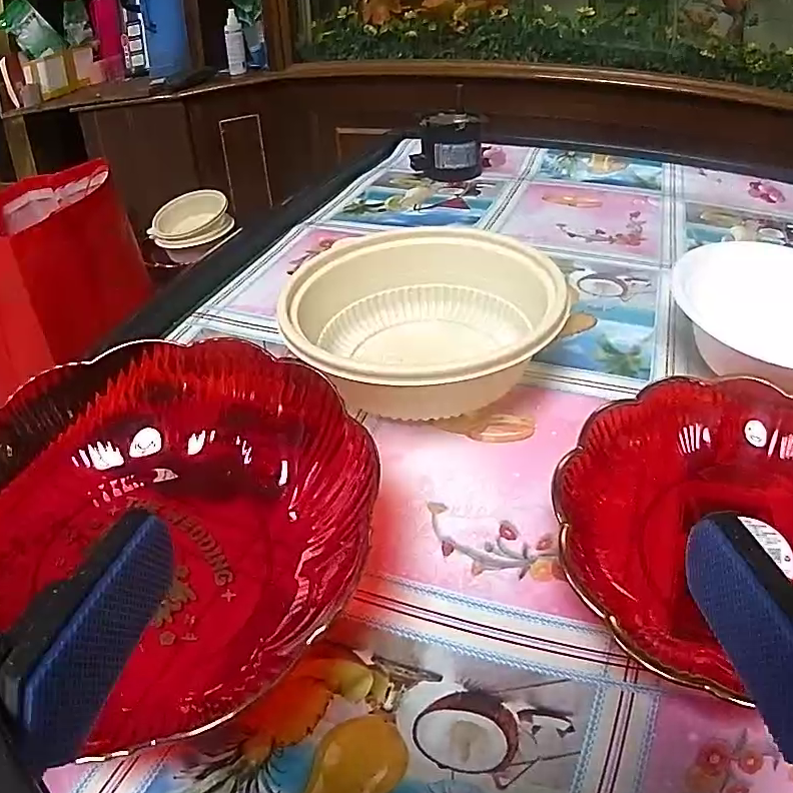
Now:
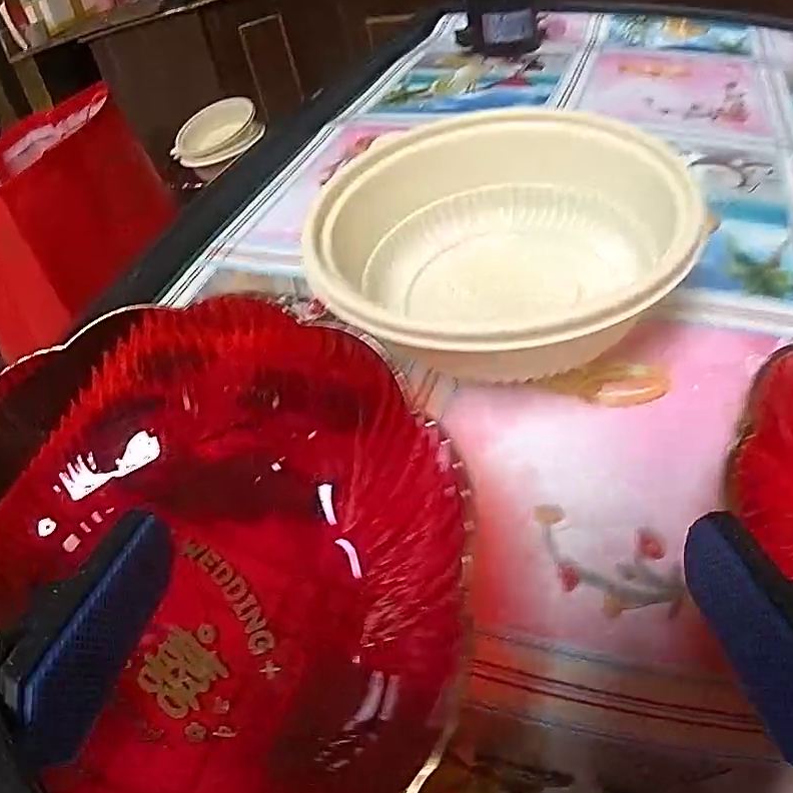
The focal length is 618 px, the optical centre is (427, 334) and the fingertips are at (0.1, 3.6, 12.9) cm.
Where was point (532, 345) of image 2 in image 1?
[430, 382]
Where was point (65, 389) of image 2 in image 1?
[83, 396]
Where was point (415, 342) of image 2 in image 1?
[352, 376]
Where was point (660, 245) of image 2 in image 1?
[533, 329]
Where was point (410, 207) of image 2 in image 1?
[359, 295]
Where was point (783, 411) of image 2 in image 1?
[610, 445]
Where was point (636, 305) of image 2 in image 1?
[507, 362]
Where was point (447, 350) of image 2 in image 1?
[374, 386]
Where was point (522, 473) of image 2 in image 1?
[419, 480]
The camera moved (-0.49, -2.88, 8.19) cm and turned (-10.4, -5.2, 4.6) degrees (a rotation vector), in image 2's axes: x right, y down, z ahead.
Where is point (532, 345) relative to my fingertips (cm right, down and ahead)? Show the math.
Match in image 1: (430, 382)
Lens distortion: small
With the camera's turn undone = (430, 382) rotated by (10.4, 5.2, -4.6) degrees = (486, 267)
Disparity in y = 267 - 345 = -78 px
Pixels from centre = 267 - 334 = -67 px
Depth = (focal length × move down - pixels from centre × move ahead) / disparity = (618 × (-2.88) - (-67) × 8.19) / (-78) = (-1779.84 - (-548.73)) / (-78) = -1231.11 / (-78) = 15.8 cm
Right of the camera = (x - centre x) × depth / focal length = (532 - 427) × 15.8 / 618 = 2.7 cm
Down from the camera = (y - centre y) × depth / focal length = (345 - 334) × 15.8 / 618 = 0.3 cm
Offset = (right, down, depth) - fingertips = (2.7, 0.3, 15.8) - (0.1, 3.6, 12.9) = (2.6, -3.3, 2.9) cm
Would the fingertips close on that exact spot? no
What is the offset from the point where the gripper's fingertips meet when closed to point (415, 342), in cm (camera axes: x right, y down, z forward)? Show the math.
Match in image 1: (352, 376)
Lens distortion: small
With the camera's turn undone = (352, 376) rotated by (10.4, 5.2, -4.6) degrees = (407, 267)
Disparity in y = 267 - 342 = -75 px
Pixels from centre = 267 - 334 = -67 px
Depth = (focal length × move down - pixels from centre × move ahead) / disparity = (618 × (-2.88) - (-67) × 8.19) / (-75) = (-1779.84 - (-548.73)) / (-75) = -1231.11 / (-75) = 16.4 cm
Right of the camera = (x - centre x) × depth / focal length = (415 - 427) × 16.4 / 618 = -0.3 cm
Down from the camera = (y - centre y) × depth / focal length = (342 - 334) × 16.4 / 618 = 0.2 cm
Offset = (right, down, depth) - fingertips = (-0.3, 0.2, 16.4) - (0.1, 3.6, 12.9) = (-0.4, -3.4, 3.5) cm
Would the fingertips close on that exact spot? no
